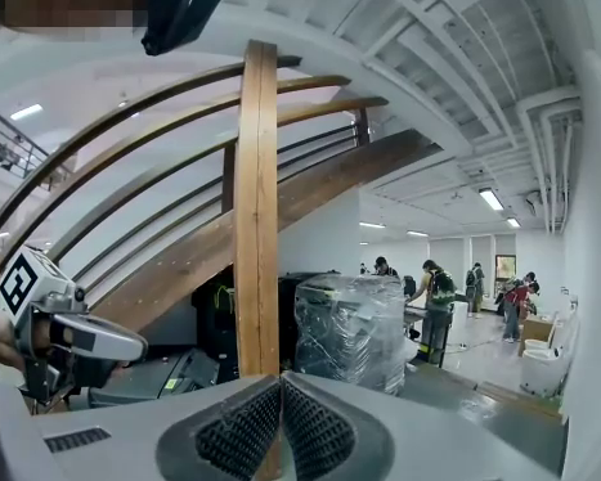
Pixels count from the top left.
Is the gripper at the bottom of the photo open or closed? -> The gripper is closed.
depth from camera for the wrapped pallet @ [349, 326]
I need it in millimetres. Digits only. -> 1026
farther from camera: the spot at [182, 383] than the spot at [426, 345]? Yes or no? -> no
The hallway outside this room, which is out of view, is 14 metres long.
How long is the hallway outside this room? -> 14 metres
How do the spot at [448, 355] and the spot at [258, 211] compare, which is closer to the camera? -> spot at [258, 211]
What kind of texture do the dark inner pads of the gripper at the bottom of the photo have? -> A mesh-like grid texture
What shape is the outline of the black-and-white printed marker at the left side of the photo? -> Square
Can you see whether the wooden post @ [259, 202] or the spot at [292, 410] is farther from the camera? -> wooden post @ [259, 202]
